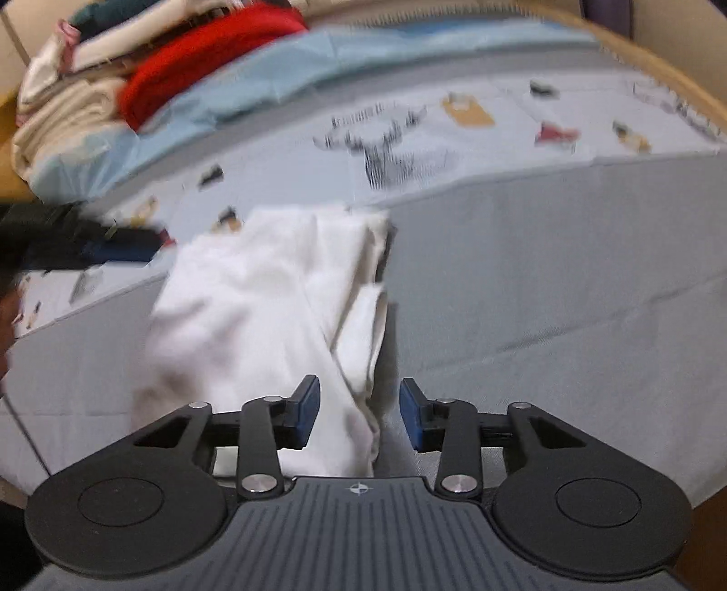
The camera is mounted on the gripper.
Measured from the camera, the spot at pixel (x=94, y=308) is 43.2cm away.
Comparing the spot at pixel (x=195, y=53) with the spot at pixel (x=339, y=305), the object at greater depth is the spot at pixel (x=195, y=53).
The distance between the camera and the spot at pixel (x=268, y=443) comes out to 7.1cm.
When the spot at pixel (x=481, y=266) and the spot at pixel (x=271, y=56) are compared by distance to the camera, the closer is the spot at pixel (x=481, y=266).
The spot at pixel (x=271, y=56) and the spot at pixel (x=481, y=266) are 70.9cm apart.
Taking depth into account, the spot at pixel (x=94, y=308) and the spot at pixel (x=268, y=443) are 55.2cm apart.
